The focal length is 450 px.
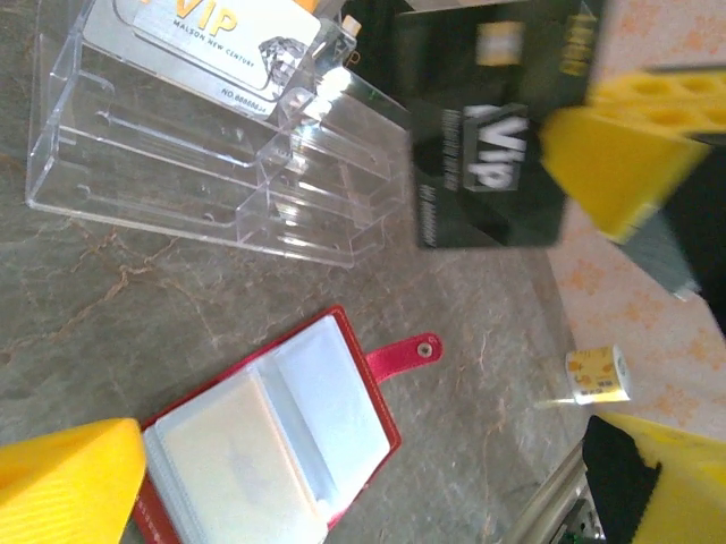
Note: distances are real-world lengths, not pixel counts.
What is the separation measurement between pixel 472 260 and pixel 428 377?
6.91 inches

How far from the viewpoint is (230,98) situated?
0.691 feet

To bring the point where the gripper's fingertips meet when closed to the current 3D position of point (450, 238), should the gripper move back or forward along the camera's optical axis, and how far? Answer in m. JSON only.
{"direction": "forward", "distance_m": 0.074}

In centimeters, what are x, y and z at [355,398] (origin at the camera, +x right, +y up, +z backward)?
(-0.1, -7.7, -27.3)

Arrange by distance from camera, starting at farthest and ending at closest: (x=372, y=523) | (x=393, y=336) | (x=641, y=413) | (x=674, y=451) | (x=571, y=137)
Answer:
(x=641, y=413) → (x=393, y=336) → (x=372, y=523) → (x=571, y=137) → (x=674, y=451)

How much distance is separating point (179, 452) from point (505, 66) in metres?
0.187

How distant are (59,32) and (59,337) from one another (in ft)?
0.475

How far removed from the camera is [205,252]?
235mm

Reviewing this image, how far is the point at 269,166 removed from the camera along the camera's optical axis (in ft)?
0.916

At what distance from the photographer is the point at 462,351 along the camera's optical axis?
0.410 m

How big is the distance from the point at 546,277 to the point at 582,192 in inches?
22.95

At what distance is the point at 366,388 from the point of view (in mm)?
288

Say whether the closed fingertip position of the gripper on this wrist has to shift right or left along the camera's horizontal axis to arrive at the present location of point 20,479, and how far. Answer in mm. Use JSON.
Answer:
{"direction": "left", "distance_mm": 53}

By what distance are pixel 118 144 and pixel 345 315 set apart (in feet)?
0.529

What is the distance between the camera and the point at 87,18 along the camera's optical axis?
16.0cm

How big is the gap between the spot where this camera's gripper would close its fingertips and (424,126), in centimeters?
9.6

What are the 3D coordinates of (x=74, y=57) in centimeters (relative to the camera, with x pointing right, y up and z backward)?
(-10.6, 8.1, -16.6)

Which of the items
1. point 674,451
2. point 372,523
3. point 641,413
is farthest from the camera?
point 641,413

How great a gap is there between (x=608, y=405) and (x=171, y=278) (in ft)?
2.345

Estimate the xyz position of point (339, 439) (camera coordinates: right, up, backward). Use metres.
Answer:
(-0.010, -0.095, -0.254)

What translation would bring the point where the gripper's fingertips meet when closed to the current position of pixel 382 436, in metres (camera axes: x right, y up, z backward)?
(0.015, -0.070, -0.190)

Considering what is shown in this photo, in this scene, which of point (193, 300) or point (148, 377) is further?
point (193, 300)

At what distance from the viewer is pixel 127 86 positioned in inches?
8.90

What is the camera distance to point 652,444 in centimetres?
7.4

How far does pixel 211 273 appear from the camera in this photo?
234 mm

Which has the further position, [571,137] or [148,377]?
[148,377]

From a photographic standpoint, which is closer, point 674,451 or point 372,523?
point 674,451
